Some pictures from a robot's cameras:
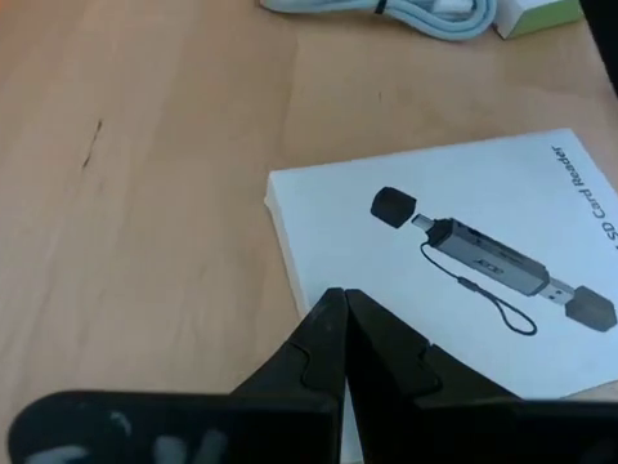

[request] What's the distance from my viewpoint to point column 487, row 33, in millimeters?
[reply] 211 mm
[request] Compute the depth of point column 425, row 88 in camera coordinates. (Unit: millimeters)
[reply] 185 mm
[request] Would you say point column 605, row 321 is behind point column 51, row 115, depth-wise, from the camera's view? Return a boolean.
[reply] false
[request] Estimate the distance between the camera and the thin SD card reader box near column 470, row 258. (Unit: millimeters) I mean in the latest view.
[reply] 126 mm
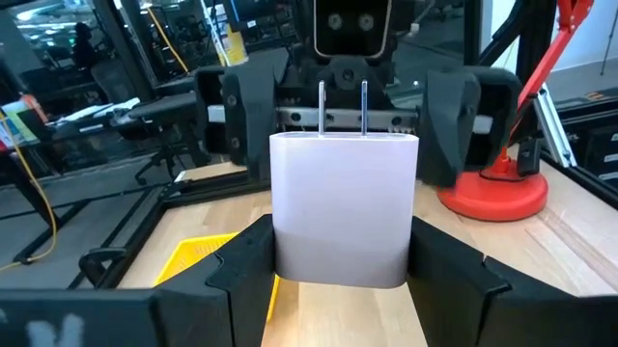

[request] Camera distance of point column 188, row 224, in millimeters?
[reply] 578 mm
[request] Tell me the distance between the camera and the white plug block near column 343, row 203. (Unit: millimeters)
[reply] 89 mm
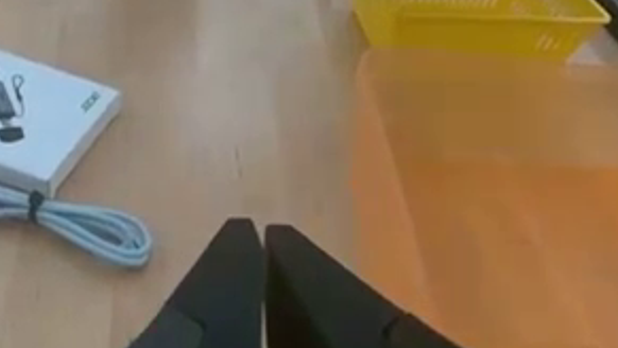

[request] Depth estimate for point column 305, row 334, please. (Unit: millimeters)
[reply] 78 mm
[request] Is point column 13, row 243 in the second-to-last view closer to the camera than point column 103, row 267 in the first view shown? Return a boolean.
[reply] false
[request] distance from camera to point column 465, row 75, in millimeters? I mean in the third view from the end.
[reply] 194 mm
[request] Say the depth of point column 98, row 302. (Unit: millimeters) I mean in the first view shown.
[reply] 119 mm
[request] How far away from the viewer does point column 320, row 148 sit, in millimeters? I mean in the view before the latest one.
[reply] 87 mm
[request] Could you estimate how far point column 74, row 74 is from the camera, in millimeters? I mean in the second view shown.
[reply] 2886 mm
